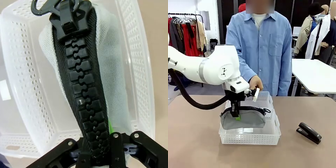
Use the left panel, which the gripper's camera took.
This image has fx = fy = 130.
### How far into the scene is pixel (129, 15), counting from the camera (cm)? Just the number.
16.3

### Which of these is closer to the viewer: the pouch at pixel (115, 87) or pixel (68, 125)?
pouch at pixel (115, 87)

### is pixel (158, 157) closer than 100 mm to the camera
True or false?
True

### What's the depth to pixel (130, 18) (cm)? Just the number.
16.3

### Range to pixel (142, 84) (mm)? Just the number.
188

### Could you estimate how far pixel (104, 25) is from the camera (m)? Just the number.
0.088

